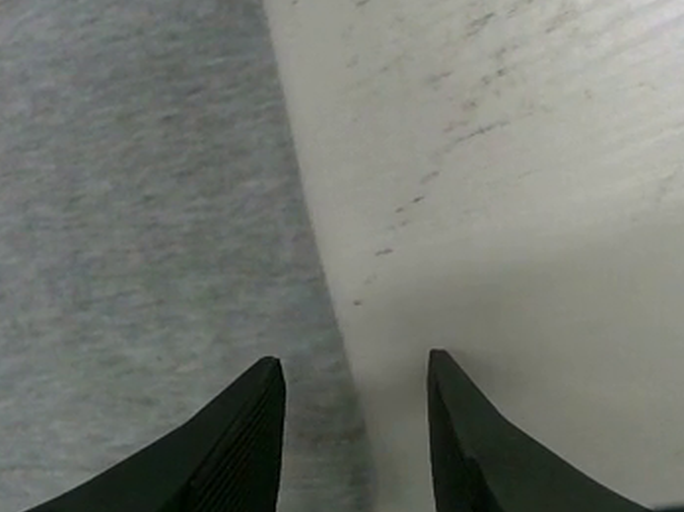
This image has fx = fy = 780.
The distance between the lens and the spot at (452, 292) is 15 centimeters.
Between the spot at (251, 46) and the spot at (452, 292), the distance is 6 centimeters.
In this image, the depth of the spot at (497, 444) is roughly 10 centimeters.
